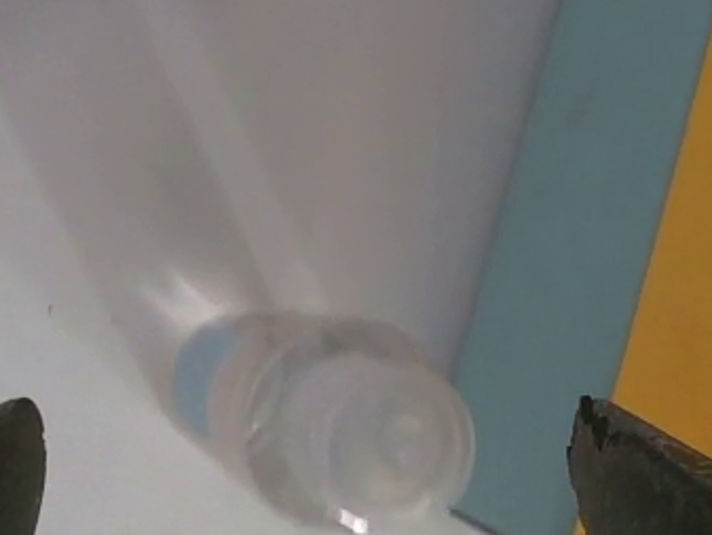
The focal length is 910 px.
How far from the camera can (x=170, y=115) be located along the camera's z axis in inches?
9.55

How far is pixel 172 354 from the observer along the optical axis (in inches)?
9.54

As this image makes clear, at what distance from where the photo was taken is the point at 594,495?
0.14 meters

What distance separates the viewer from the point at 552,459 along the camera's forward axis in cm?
21.4

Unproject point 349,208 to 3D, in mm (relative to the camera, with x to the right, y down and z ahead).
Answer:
(-2, -17, 262)

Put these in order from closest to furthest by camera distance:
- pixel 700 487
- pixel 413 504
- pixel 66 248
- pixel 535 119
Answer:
1. pixel 700 487
2. pixel 413 504
3. pixel 66 248
4. pixel 535 119

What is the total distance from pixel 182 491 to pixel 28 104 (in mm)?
110

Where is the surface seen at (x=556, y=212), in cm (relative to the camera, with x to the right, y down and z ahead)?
(5.4, -1.5, 25.1)

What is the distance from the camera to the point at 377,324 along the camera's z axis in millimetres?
265

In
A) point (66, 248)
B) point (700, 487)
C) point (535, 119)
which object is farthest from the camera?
point (535, 119)

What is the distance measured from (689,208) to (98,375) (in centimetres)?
15.0

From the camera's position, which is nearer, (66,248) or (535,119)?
(66,248)

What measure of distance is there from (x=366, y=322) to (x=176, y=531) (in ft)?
0.26

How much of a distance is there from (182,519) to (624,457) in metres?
0.15

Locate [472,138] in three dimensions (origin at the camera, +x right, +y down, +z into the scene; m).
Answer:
(0.035, -0.038, 0.277)

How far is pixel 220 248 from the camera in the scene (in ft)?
0.81

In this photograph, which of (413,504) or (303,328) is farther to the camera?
(303,328)

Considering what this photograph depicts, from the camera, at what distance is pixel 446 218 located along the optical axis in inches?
10.78

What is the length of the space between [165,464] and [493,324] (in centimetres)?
10.0

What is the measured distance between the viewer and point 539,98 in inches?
11.03

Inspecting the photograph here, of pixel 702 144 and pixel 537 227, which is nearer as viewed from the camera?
pixel 702 144

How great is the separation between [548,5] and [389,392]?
0.16 metres

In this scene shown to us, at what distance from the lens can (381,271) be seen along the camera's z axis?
266 mm
